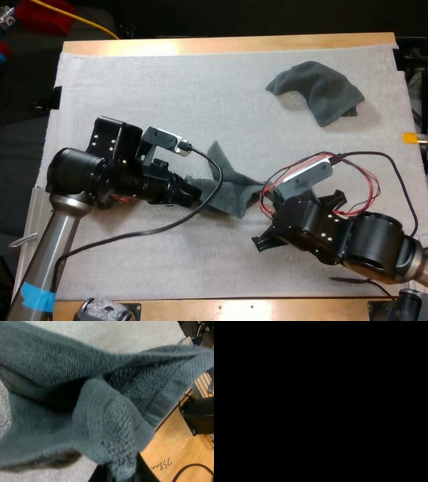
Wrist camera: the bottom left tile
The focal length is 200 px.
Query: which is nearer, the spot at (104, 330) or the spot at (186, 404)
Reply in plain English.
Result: That would be the spot at (104, 330).
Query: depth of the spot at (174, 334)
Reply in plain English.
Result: Roughly 56.8 centimeters from the viewpoint.
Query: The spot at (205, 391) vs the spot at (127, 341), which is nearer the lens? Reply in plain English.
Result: The spot at (127, 341) is nearer.
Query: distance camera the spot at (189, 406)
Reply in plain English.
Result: The depth is 53.4 centimeters.
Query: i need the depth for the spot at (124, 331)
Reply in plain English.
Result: Its depth is about 46.9 centimeters.
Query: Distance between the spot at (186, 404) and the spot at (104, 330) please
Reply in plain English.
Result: Looks like 28.8 centimeters.
